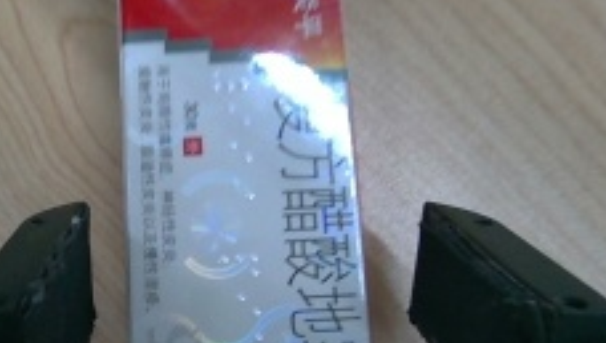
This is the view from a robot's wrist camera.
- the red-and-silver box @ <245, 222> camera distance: 9.7 cm
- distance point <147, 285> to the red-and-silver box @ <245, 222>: 2.0 cm
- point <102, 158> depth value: 12.0 cm
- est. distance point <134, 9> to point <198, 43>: 1.3 cm
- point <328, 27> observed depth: 10.6 cm
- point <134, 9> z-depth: 10.2 cm
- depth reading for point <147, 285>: 9.2 cm
